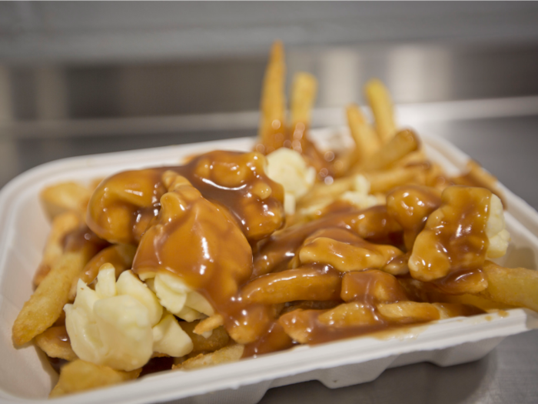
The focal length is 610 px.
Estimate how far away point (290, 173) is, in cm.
23.9
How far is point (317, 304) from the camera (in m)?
0.196
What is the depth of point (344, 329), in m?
0.181
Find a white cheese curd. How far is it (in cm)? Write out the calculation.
Position in the image: (121, 322)
Edges: (65, 305), (191, 347)
Size in the image = √((191 − 65)² + (347 − 305)²) = 133 px
True size ≈ 4.0 cm
Depth = focal length × true size / size in the image = 610 × 4.0 / 133 = 18.3 cm
